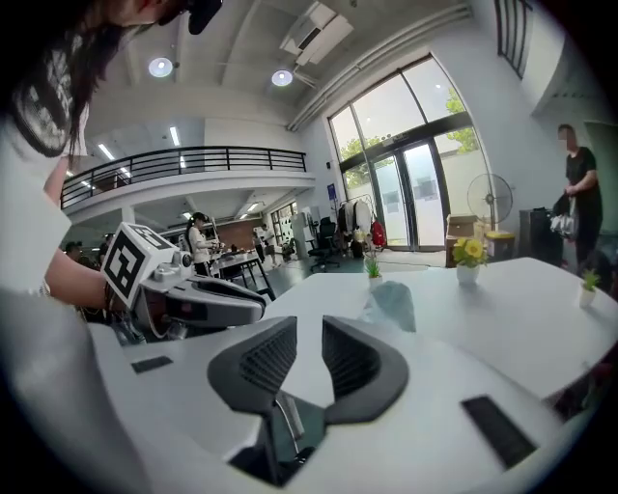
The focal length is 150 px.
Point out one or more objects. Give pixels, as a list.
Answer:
- person (579, 183)

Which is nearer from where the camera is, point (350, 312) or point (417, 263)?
point (350, 312)

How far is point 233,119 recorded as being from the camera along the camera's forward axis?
3.236m

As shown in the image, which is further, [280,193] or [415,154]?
[280,193]

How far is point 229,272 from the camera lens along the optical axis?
7.534 feet

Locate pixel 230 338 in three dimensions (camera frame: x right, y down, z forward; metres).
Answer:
(-0.041, 0.049, 0.062)

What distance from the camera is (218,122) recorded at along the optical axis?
119.28 inches

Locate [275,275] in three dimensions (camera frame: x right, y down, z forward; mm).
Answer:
(-840, 822, 3583)

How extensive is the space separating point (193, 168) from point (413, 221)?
5466mm

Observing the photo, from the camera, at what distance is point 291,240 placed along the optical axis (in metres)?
5.179

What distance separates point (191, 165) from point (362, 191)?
4.537 m

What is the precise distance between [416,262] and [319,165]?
3.768 metres

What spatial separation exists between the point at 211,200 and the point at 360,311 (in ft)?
16.005

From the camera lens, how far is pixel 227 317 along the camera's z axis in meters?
0.129

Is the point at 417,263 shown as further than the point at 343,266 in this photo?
No

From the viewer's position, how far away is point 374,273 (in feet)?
1.663

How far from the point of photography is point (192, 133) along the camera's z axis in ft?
9.179

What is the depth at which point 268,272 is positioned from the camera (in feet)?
12.819
